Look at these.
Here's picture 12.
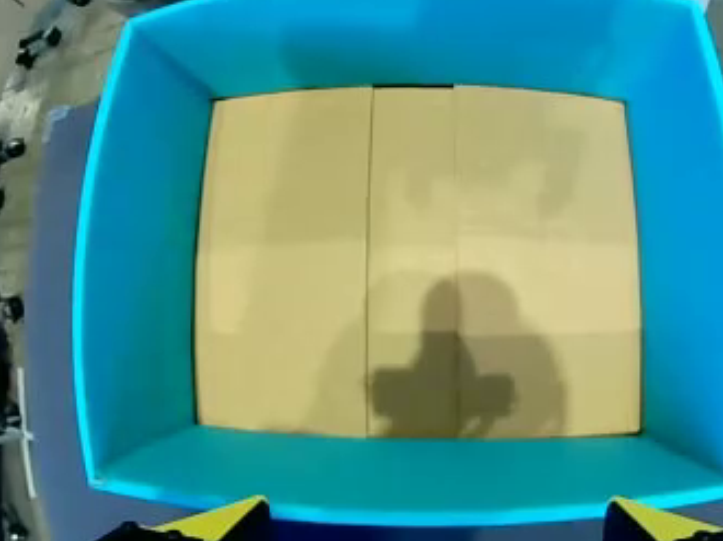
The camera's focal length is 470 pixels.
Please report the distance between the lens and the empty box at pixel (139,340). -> The depth is 29.0 centimeters.
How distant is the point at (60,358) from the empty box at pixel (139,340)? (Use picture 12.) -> The distance is about 19.1 centimeters.
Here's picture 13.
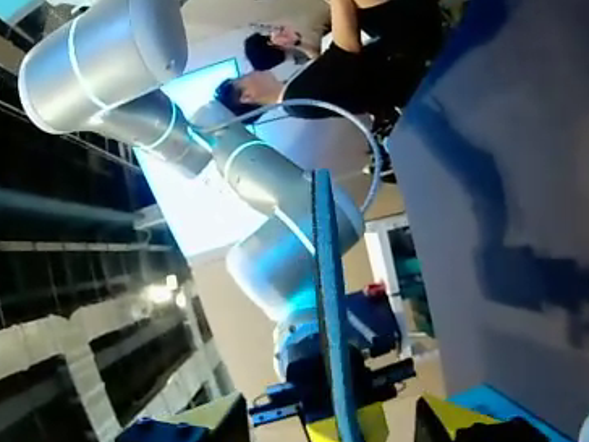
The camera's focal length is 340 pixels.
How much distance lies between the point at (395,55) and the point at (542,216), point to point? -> It's about 93.5 centimeters.
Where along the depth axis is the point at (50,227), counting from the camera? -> Roughly 454.0 centimeters from the viewpoint.
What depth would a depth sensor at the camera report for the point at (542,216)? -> Roughly 34.7 centimeters.
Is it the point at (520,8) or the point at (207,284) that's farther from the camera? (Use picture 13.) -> The farther one is the point at (207,284).
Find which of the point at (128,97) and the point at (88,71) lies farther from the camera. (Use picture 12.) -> The point at (88,71) is more distant.
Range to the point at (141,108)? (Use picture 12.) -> Around 28.4 centimeters.
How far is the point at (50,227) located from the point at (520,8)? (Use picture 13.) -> Approximately 599.7 centimeters.
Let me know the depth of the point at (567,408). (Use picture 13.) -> Somewhere near 30.6 centimeters.
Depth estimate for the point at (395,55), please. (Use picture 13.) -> Its depth is about 107.9 centimeters.
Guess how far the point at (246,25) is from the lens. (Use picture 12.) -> I'd estimate 28.0 centimeters.
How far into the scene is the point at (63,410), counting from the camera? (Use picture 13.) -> The depth is 363.1 centimeters.
